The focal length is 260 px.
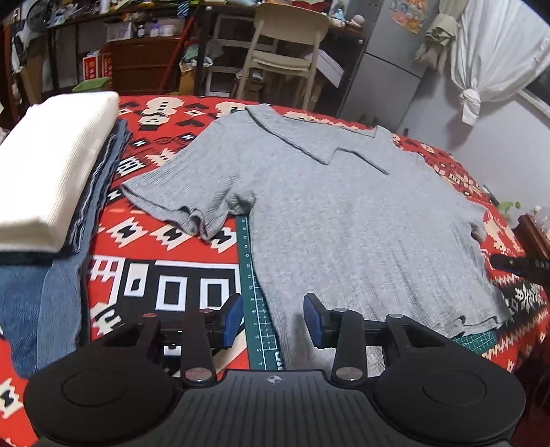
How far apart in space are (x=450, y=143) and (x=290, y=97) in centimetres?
106.8

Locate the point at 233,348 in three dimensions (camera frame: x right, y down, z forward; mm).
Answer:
(-29, 75, 164)

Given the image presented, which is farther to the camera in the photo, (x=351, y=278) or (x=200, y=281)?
(x=351, y=278)

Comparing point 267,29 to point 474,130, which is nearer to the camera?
point 267,29

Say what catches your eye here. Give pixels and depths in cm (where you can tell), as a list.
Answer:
- knotted white curtain [495, 52]
- white ruler scale [254, 309]: 18.6 cm
- cream slatted chair [285, 44]

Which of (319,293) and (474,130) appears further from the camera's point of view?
(474,130)

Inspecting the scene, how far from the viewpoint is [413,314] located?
0.210 meters

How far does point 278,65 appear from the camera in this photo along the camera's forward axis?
104.4 centimetres

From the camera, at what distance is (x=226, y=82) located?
1575 mm

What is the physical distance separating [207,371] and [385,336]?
70 millimetres

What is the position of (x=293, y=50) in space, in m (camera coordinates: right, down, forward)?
(0.118, -1.267, 1.374)

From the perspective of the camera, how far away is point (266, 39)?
1364 mm

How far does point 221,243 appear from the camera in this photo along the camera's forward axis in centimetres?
21.9

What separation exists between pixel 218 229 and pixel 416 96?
6.416 ft

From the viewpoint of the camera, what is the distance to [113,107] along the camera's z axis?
22.7 cm

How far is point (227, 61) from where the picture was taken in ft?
4.766

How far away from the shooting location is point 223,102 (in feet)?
1.389

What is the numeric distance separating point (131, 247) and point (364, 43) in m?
1.669
